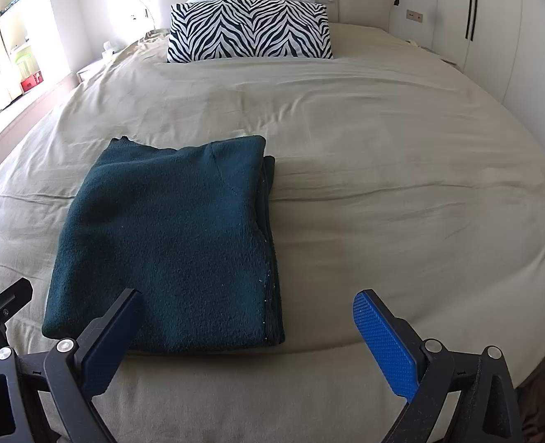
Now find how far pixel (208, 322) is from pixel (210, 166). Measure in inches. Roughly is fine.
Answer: Just about 7in.
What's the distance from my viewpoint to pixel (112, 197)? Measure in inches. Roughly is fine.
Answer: Depth: 9in.
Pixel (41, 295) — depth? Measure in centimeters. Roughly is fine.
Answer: 19cm.
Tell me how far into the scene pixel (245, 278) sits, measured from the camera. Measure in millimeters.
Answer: It's 190mm away.
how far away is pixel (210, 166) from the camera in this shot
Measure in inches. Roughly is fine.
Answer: I'd estimate 11in.
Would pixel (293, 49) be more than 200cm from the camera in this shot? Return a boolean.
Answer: False
